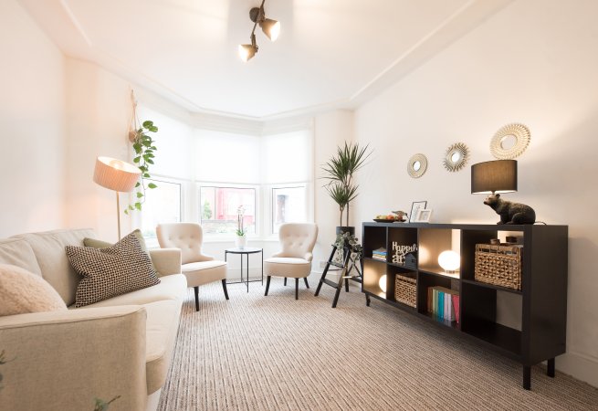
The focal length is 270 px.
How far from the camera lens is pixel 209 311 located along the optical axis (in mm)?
2908

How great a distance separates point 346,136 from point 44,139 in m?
3.55

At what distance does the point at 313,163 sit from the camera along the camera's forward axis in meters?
4.35

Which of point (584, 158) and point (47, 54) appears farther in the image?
point (47, 54)

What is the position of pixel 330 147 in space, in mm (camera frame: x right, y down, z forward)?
(483, -903, 4258)

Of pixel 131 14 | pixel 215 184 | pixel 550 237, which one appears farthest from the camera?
pixel 215 184

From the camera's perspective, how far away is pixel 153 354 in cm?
107

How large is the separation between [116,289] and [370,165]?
318 centimetres

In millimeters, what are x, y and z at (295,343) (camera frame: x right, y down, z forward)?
(-29, 1108, 2191)

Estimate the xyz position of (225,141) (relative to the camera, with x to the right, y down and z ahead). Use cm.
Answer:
(-125, -108, 461)

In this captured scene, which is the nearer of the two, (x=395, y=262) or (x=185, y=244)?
(x=395, y=262)

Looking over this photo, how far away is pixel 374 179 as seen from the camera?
372 centimetres

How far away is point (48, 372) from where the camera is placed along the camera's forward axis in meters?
0.86

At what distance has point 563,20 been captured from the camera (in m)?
1.83

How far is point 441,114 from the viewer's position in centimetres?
273

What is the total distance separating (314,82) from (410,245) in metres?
2.26

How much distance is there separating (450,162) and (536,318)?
4.84 ft

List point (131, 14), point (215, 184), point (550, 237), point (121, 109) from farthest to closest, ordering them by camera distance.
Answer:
1. point (215, 184)
2. point (121, 109)
3. point (131, 14)
4. point (550, 237)

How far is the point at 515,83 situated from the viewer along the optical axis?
2.10 meters

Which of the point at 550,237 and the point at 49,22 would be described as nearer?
the point at 550,237

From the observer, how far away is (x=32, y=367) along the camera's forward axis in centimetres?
85

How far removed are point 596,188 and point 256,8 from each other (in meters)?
2.67

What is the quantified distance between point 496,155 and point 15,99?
12.5 feet
